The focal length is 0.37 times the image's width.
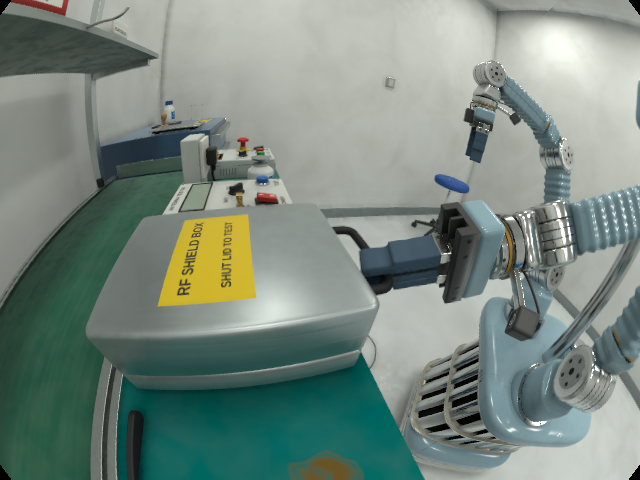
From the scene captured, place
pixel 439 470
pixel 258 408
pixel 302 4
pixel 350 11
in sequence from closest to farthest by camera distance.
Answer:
1. pixel 258 408
2. pixel 439 470
3. pixel 302 4
4. pixel 350 11

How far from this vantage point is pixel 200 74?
1.161 metres

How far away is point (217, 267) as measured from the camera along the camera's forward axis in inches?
6.59

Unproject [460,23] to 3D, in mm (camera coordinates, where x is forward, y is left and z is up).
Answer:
(1281, -1354, 2087)

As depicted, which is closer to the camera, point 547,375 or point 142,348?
point 142,348

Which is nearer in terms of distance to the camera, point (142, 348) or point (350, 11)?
point (142, 348)

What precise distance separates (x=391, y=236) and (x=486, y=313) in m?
1.395

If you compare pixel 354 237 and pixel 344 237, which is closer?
pixel 354 237

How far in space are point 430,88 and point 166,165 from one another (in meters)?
2.122

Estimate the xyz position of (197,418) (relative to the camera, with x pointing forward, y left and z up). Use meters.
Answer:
(0.135, 0.100, -0.146)

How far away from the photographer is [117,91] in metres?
0.619

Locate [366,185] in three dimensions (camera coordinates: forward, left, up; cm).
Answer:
(203.5, -41.5, 48.6)

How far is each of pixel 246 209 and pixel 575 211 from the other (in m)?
0.378

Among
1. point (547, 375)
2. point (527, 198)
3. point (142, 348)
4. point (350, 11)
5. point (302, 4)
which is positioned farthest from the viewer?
point (527, 198)

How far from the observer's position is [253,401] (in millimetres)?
160

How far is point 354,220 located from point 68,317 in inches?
81.40

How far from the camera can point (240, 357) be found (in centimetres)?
13.9

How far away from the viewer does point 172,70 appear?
3.510 ft

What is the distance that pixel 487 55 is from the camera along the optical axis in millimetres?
1514

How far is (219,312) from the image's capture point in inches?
5.25

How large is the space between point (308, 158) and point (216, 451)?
5.959ft

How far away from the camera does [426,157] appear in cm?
204.6

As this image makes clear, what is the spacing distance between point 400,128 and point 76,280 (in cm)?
217.8
